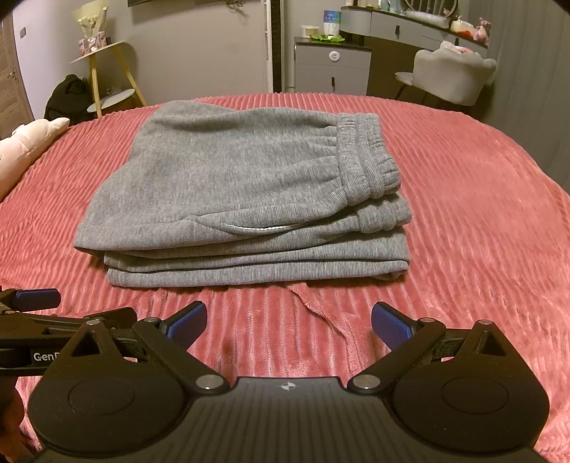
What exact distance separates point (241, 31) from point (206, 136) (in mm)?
1758

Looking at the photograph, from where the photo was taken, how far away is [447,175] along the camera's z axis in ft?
1.198

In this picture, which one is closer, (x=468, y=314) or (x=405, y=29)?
(x=468, y=314)

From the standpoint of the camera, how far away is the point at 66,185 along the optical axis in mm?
380

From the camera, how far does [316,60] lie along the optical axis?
1.231 meters

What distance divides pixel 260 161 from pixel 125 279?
203 millimetres

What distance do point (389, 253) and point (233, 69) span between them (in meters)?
1.976

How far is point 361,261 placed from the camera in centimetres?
23.8

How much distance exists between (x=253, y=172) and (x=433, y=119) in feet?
1.590

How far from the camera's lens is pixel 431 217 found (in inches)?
12.02

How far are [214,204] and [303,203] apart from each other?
0.294ft

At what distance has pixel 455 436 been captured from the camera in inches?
1.46

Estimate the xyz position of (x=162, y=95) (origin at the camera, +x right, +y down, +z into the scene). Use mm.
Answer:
(-986, -1186, 1737)

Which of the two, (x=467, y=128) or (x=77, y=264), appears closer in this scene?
(x=77, y=264)

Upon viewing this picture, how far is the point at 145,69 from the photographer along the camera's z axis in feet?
5.100

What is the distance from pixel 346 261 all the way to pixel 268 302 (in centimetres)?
7.9

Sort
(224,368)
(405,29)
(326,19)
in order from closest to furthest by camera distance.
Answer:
1. (224,368)
2. (405,29)
3. (326,19)

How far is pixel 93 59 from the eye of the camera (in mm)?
1157

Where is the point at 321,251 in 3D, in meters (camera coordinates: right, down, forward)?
(0.031, 0.007, 0.237)

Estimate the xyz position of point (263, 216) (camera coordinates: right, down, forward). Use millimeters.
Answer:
(-19, -24, 227)

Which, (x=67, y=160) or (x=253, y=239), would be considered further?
(x=67, y=160)

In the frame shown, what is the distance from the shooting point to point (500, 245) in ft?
0.904

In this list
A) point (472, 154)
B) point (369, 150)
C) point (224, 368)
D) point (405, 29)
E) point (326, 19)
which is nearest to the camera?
point (224, 368)
